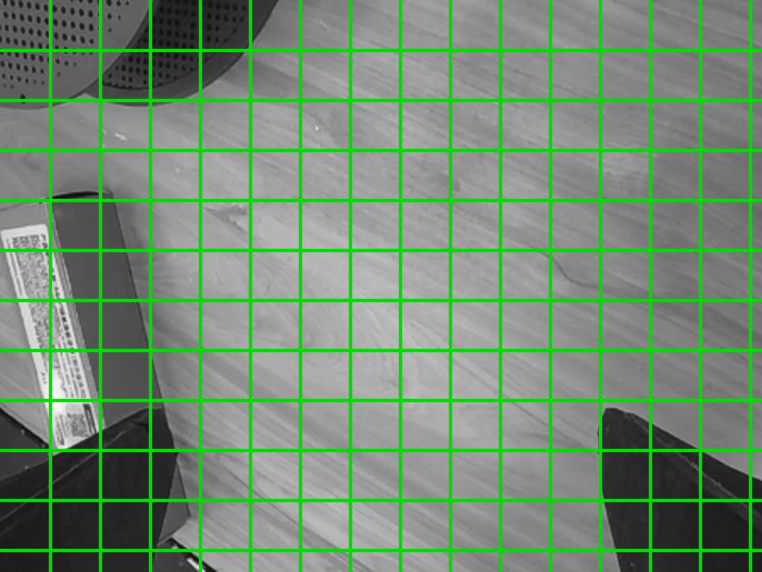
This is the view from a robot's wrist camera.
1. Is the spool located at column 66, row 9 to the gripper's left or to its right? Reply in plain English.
From what I can see, left.
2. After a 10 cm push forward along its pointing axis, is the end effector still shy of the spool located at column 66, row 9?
yes
